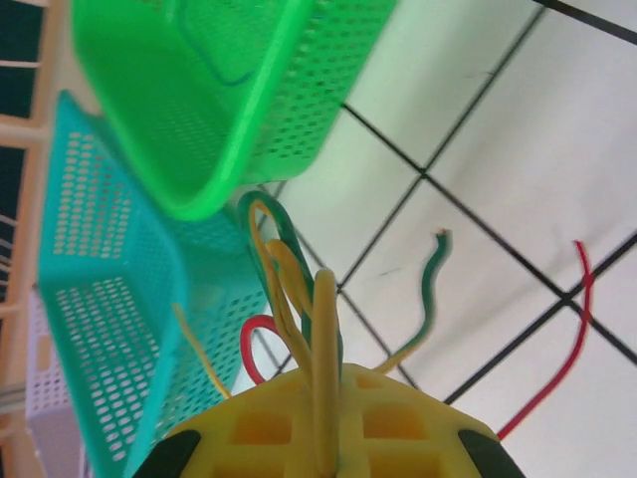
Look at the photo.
Compute the norm of the vector from the spot at (x=162, y=153) to the spot at (x=210, y=419). Report lengths in mm. Number only.

262

what depth is the spot at (x=611, y=337) at
Report lengths in mm. Number only.

170

The spot at (x=400, y=88) — depth (mm)? Number only.

244

Kindly provide the distance between the spot at (x=400, y=88) and the spot at (x=352, y=402). Report lengths in mm. Number only.

218

Given the spot at (x=162, y=153) and the spot at (x=105, y=203), return the one farther from the camera.

spot at (x=105, y=203)

Answer this for the image: the spot at (x=451, y=110) closer to the camera than the spot at (x=210, y=419)? Return a boolean.

false

